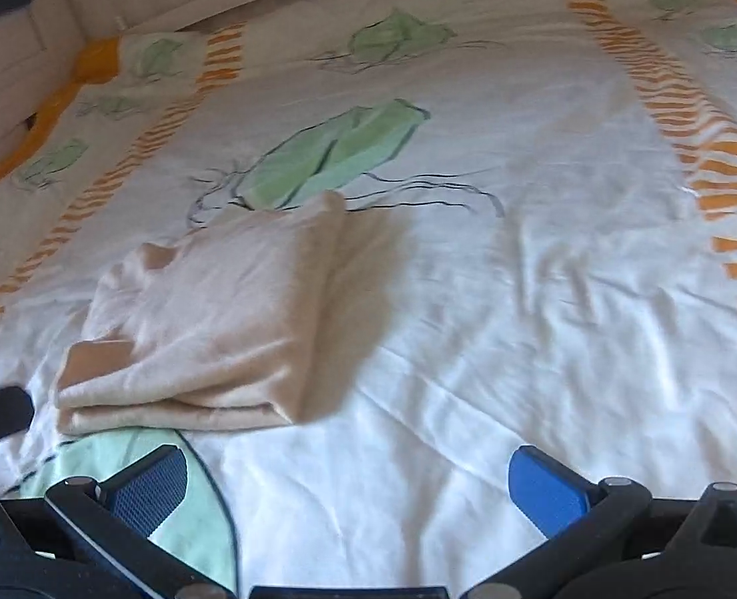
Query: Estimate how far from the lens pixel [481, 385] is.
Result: Measured from the camera, pixel [481, 385] is 23.9 centimeters away.
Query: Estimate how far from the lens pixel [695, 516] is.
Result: Measured from the camera, pixel [695, 516] is 6.8 centimeters away.
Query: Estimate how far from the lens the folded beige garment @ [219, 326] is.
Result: Measured from the camera, the folded beige garment @ [219, 326] is 29.8 centimeters away.
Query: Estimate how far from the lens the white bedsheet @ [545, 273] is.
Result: Measured from the camera, the white bedsheet @ [545, 273] is 28.8 centimeters away.
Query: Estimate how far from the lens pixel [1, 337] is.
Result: Measured from the camera, pixel [1, 337] is 45.8 centimeters away.
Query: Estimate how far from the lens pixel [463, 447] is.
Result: Measured from the camera, pixel [463, 447] is 21.4 centimeters away.
